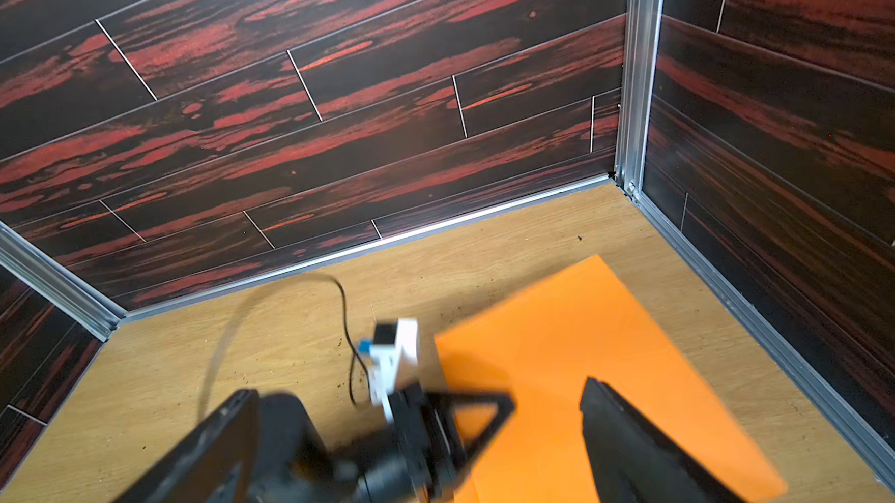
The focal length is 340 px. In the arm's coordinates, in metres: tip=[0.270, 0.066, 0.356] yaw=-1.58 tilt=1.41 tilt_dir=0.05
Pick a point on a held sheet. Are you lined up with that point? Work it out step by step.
Held sheet: at (579, 339)
Where the gripper would land if lowered vertically: below the image
Error right in the image ≈ 0.096 m
Error up in the image ≈ 0.155 m
Image right, in the arm's axes = (cos(yaw), sin(yaw)) = (cos(-1.58), sin(-1.58)) = (-0.009, -1.000)
Image up, in the arm's axes = (-sin(yaw), cos(yaw)) = (1.000, -0.009)
Move = error right × image right + error up × image up = 0.096 × (-0.009, -1.000) + 0.155 × (1.000, -0.009) = (0.154, -0.097) m
Goal = tip + move = (0.270, 0.066) + (0.154, -0.097) = (0.424, -0.031) m
Length of the move = √(0.154² + (-0.097)²) = 0.182 m
Lined up (within 0.02 m)? 0.182 ≥ 0.02, so no
